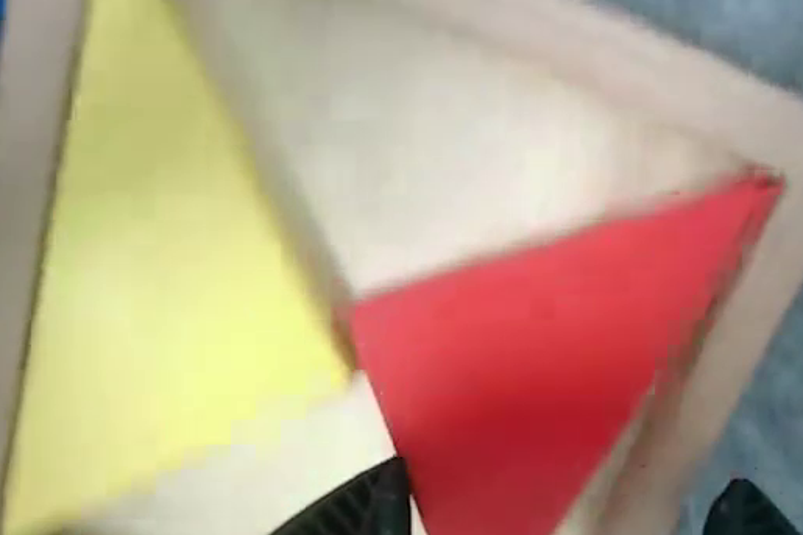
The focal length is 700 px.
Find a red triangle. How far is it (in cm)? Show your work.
Position in the image: (509, 365)
Endpoints: (425, 280), (629, 418)
Span in pixels = √((629 - 425)² + (418 - 280)²) = 246 px
True span ≈ 4.3 cm
Distance = focal length × true span / span in pixels = 700 × 4.3 / 246 = 12.2 cm
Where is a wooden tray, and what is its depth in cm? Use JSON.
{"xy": [658, 119], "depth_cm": 10.8}
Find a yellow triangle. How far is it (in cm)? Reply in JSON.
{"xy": [180, 323], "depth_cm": 11.1}
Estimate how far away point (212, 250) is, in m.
0.108
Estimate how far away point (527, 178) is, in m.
0.114
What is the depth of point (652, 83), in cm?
10.5
